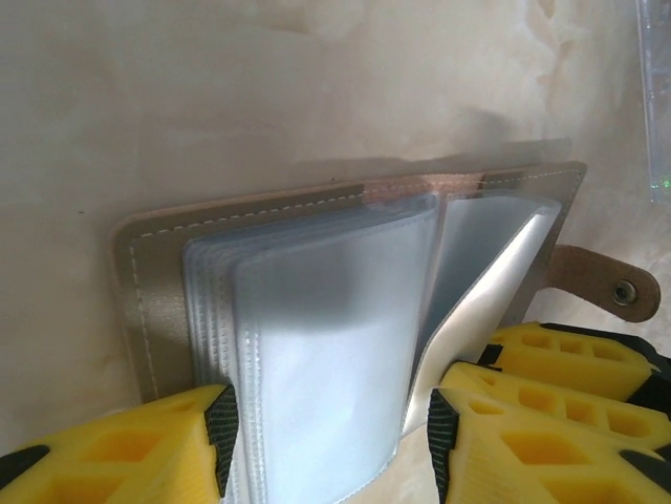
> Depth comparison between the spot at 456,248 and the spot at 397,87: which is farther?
Depth comparison of the spot at 456,248 and the spot at 397,87: the farther is the spot at 456,248.
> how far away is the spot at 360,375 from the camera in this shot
In camera coordinates, the spot at 360,375 has a depth of 11.4 centimeters.
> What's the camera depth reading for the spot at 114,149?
From where the picture was taken, the spot at 114,149 is about 7.2 centimeters away.
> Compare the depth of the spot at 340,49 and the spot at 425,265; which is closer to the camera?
From the camera's viewpoint, the closer of the spot at 340,49 and the spot at 425,265 is the spot at 340,49.
